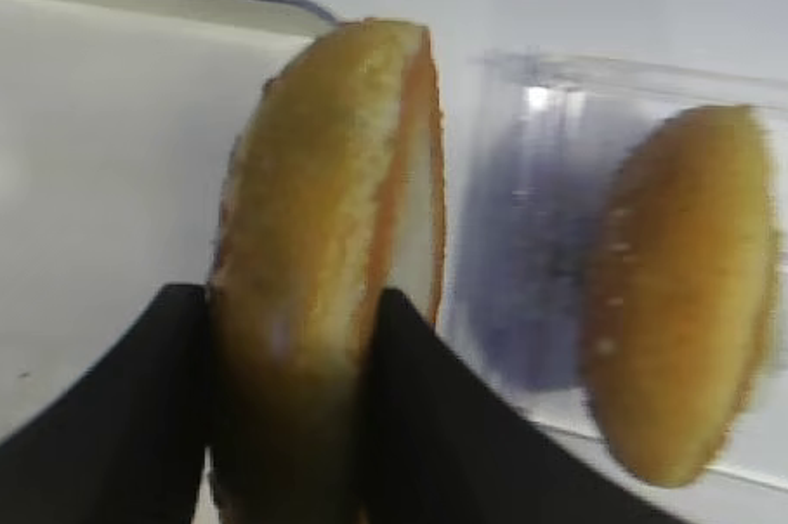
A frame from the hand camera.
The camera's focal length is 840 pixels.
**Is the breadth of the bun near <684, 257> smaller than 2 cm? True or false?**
false

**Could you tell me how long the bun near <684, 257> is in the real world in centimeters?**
about 8.5 cm

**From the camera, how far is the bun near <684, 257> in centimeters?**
about 17.5 cm

